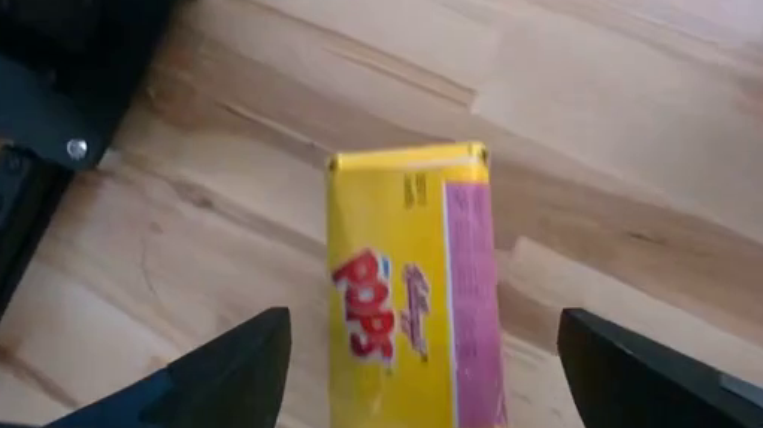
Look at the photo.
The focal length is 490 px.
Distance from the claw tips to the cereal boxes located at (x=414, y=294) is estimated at 0.9 centimetres.
